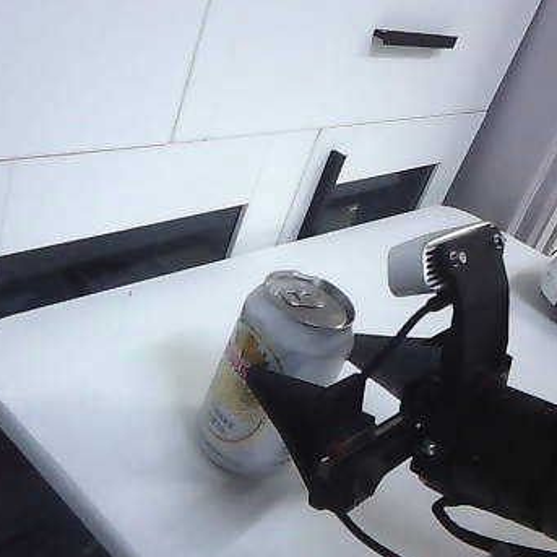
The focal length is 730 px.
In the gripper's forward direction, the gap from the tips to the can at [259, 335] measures 26 centimeters.
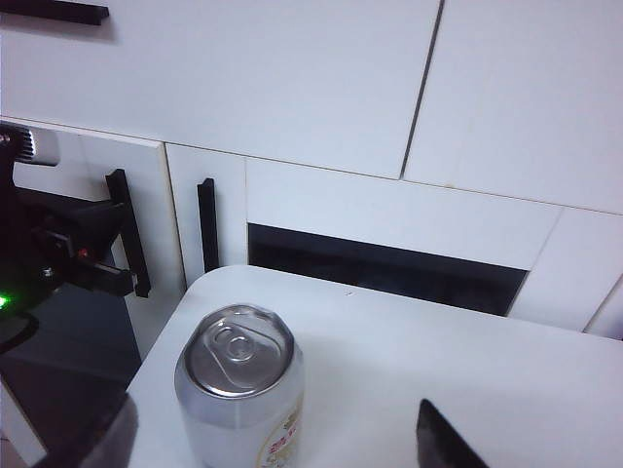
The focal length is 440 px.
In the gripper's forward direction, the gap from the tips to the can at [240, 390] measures 7 centimeters.
